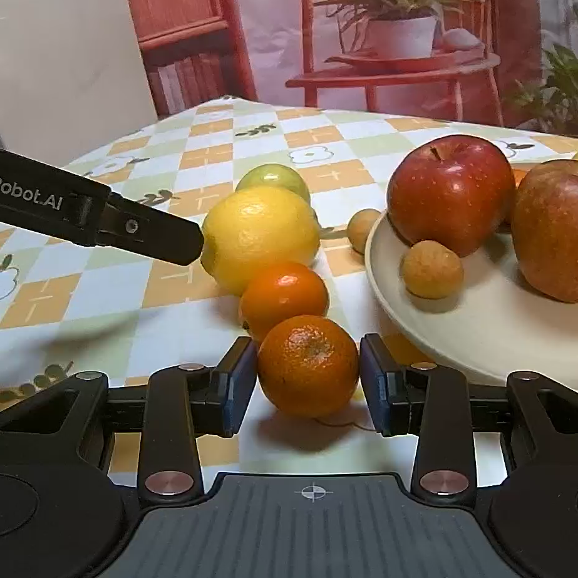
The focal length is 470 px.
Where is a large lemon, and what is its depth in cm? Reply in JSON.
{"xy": [261, 226], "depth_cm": 22.2}
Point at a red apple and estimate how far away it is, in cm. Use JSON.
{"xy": [574, 220], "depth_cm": 16.4}
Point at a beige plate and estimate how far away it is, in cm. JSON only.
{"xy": [498, 328], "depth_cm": 19.1}
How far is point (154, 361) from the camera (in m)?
0.214
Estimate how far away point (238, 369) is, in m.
0.112
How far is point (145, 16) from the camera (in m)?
0.800
